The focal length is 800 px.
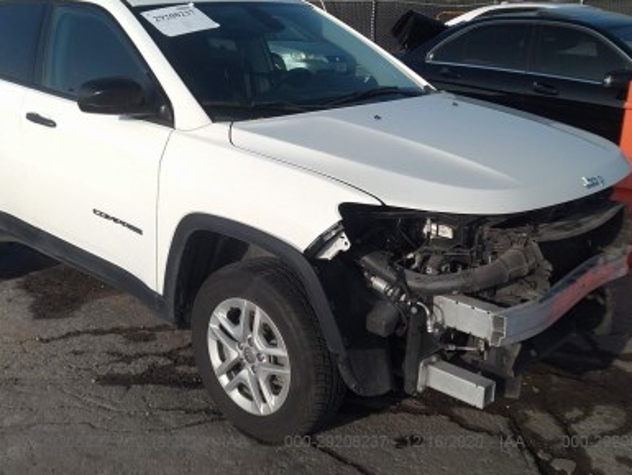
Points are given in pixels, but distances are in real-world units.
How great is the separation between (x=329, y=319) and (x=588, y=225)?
1223mm

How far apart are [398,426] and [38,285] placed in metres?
2.91

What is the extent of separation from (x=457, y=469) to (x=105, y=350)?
2.09m

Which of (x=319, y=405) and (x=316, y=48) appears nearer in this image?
(x=319, y=405)

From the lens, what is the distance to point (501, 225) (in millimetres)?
3306

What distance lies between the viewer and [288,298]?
10.6 ft

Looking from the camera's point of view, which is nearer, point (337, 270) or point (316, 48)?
point (337, 270)

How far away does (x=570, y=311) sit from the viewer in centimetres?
382

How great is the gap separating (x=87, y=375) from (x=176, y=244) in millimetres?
1012

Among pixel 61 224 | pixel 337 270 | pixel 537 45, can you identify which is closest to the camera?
pixel 337 270

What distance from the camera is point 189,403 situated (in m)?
3.88

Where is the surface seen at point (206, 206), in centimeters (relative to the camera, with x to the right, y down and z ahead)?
(-48, -14, 350)

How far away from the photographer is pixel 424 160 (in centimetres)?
335

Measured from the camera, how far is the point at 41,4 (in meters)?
4.61

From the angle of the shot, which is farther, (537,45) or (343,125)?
(537,45)

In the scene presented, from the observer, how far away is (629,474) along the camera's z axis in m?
3.41

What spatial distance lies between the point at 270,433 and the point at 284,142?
1261mm

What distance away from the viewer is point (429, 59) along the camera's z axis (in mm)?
7878

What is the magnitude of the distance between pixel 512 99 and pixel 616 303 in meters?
2.50

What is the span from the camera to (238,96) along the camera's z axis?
392 cm

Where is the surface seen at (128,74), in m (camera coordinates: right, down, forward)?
(-0.94, -0.82, 3.99)

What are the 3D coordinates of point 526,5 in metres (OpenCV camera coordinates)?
(2.59, -2.87, 10.09)

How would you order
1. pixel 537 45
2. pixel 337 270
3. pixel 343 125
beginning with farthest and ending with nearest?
pixel 537 45 > pixel 343 125 > pixel 337 270
